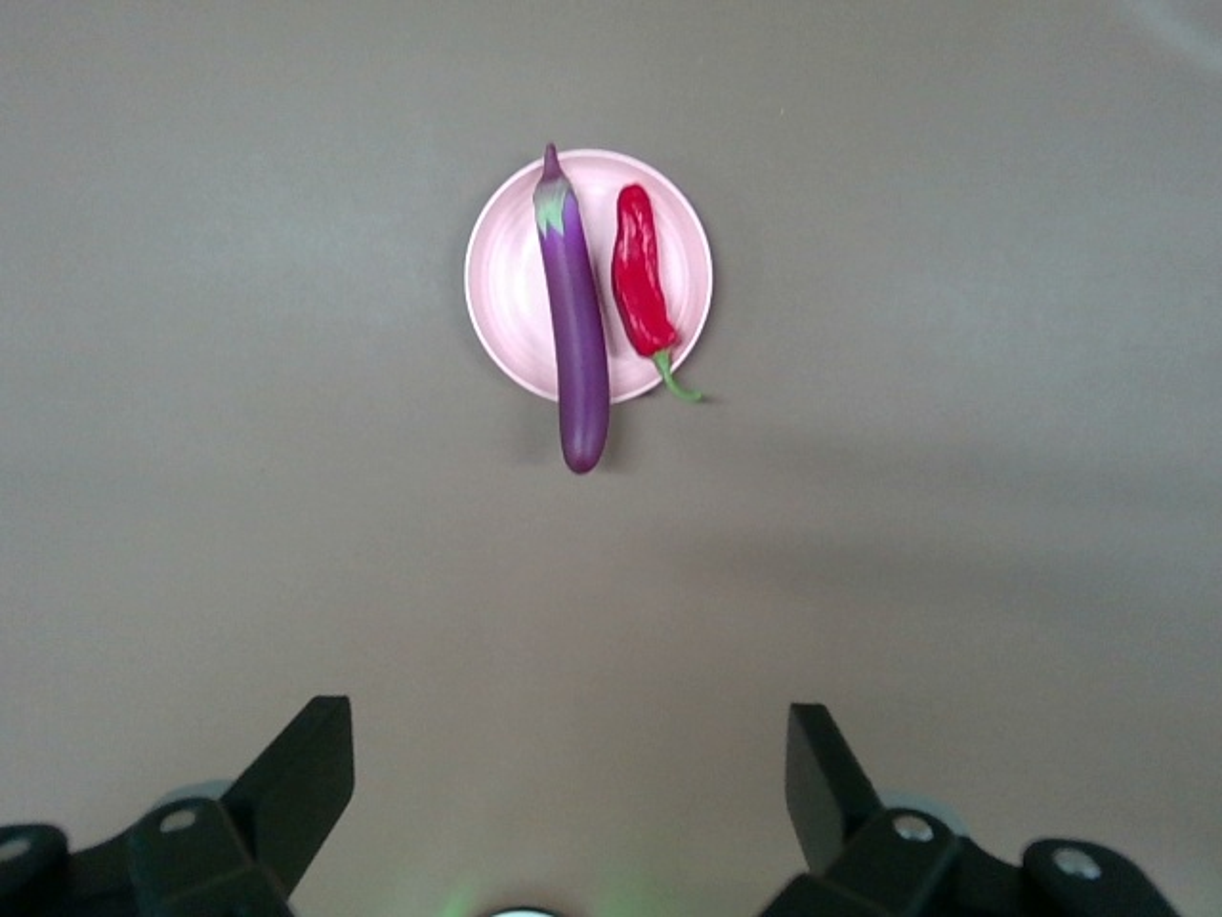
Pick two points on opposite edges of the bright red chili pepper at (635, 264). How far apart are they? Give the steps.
Real size ≈ 14.3 cm
Edges: (618, 195), (663, 373)
Size in pixels = √((663 - 618)² + (373 - 195)²) = 184 px
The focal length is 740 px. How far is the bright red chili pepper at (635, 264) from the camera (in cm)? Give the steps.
Depth = focal length × real size / size in pixels = 740 × 14.3 / 184 = 57.5 cm
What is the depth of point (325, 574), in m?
0.661
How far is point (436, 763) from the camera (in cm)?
69.2
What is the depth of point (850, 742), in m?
0.682
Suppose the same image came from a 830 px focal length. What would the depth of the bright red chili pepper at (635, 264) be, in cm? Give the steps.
Depth = focal length × real size / size in pixels = 830 × 14.3 / 184 = 64.5 cm
